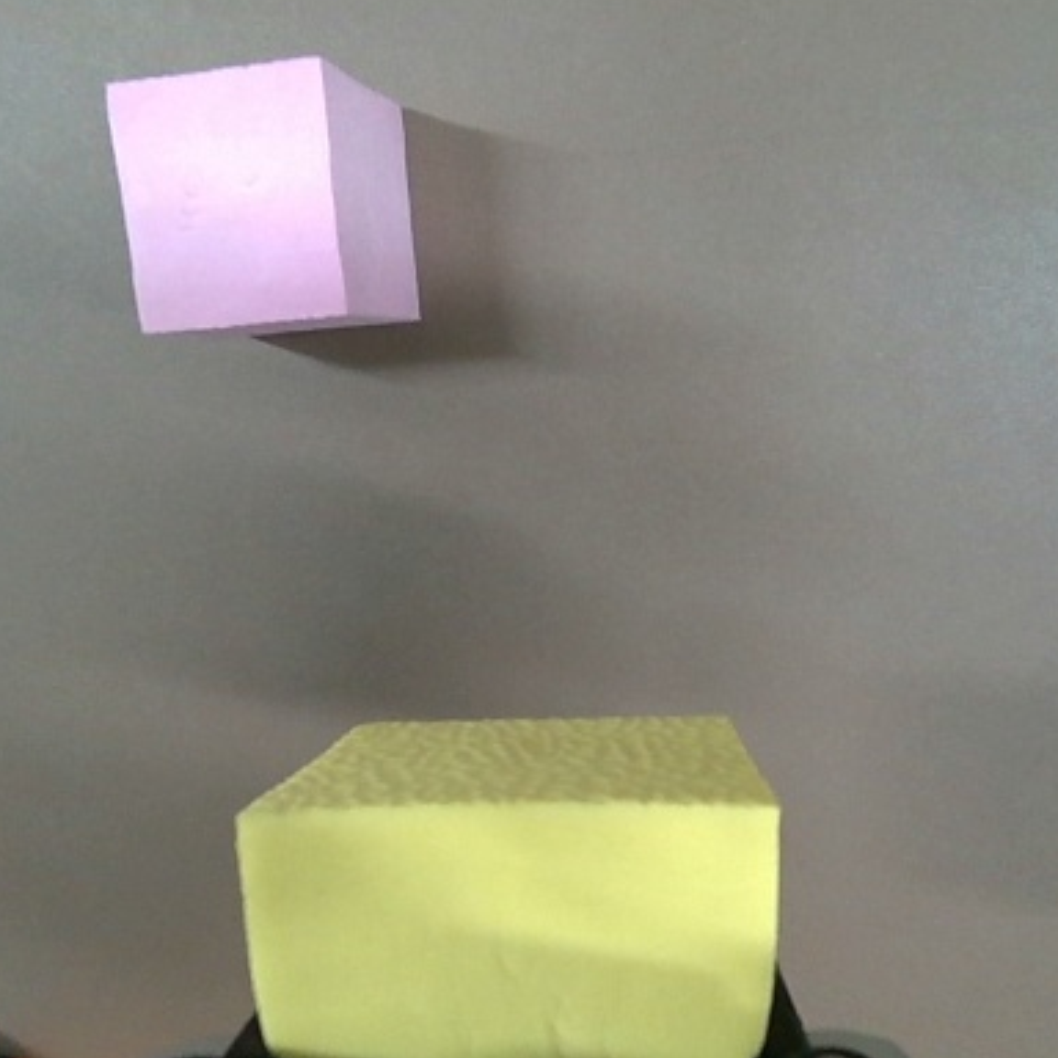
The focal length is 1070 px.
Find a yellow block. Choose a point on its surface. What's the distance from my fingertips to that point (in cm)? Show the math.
Where the fingertips would meet: pixel (539, 965), depth ≈ 16.4 cm
Yellow block: pixel (513, 916), depth ≈ 11.2 cm
Ahead = object depth − fingertip depth = 11.2 − 16.4 = -5.2 cm
Right of the fingertips ≈ 0.1 cm
Down from the fingertips ≈ -2.4 cm
Distance = √(ahead² + right² + down²) = √((-5.2)² + 0.1² + (-2.4)²) = 5.7 cm
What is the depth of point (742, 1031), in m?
0.115
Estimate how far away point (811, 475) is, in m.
0.321
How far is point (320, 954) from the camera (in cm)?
11.3
